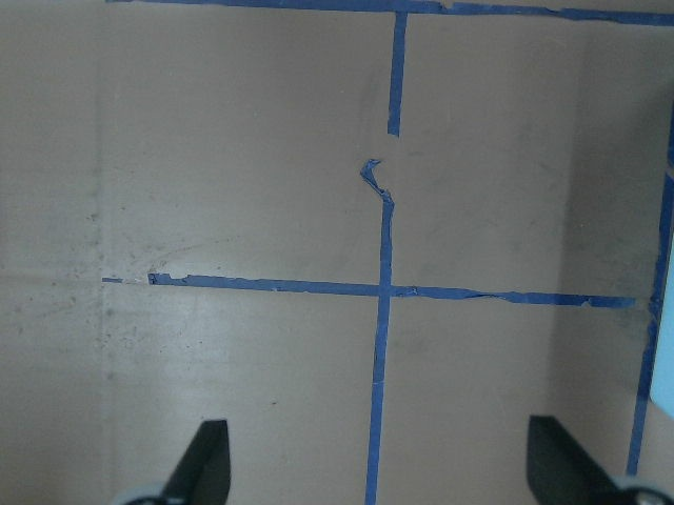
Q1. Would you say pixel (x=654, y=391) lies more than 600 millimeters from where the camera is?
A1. no

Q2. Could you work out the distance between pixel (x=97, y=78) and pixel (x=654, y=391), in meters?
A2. Measured point to point, pixel (x=97, y=78) and pixel (x=654, y=391) are 0.559 meters apart.

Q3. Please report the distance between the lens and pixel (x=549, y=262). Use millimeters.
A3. Measured from the camera, pixel (x=549, y=262) is 425 millimeters away.

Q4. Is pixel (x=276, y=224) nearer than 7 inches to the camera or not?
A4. no

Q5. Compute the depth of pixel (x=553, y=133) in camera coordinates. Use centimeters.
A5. The distance from the camera to pixel (x=553, y=133) is 41.1 centimeters.

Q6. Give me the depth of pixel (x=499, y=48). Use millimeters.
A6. In camera coordinates, pixel (x=499, y=48) has a depth of 404 millimeters.

